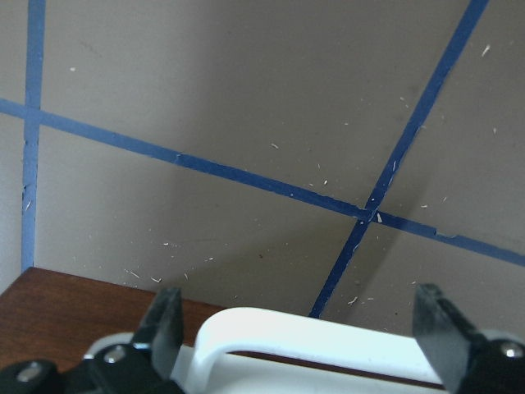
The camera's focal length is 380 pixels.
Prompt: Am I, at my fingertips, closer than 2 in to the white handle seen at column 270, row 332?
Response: yes

